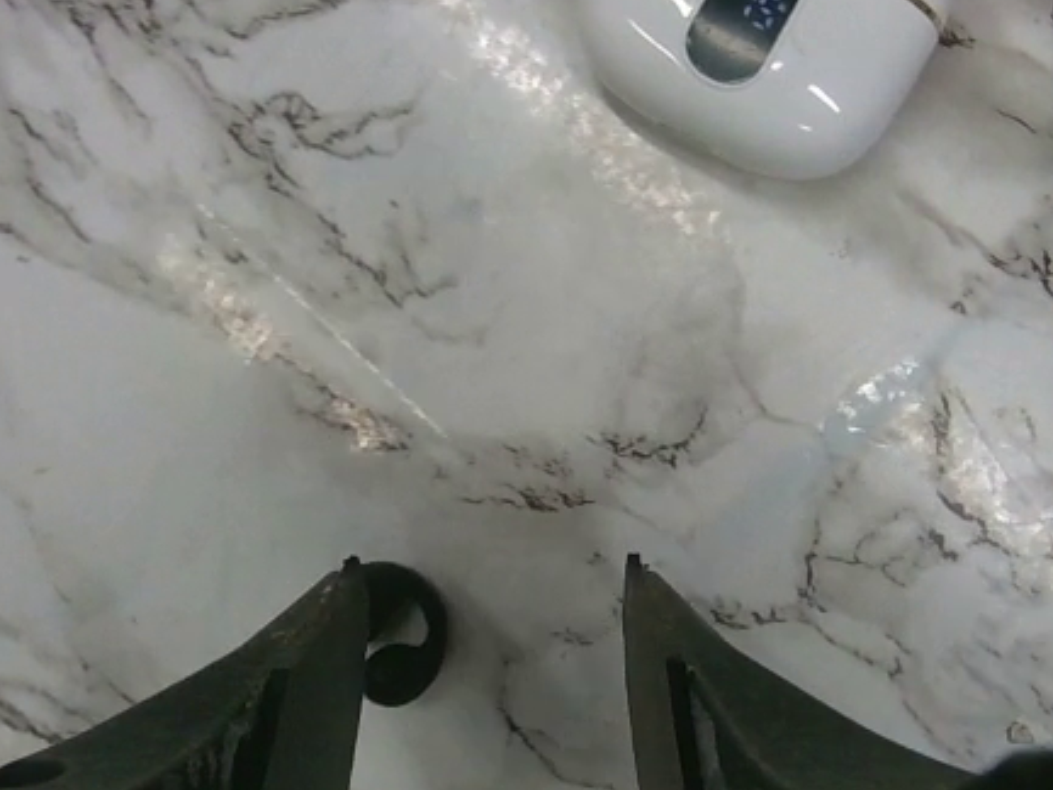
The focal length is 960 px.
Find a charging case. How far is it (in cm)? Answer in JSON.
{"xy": [764, 18], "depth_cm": 14.0}
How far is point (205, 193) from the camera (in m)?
0.181
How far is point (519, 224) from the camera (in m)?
0.172
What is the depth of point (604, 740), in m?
0.182
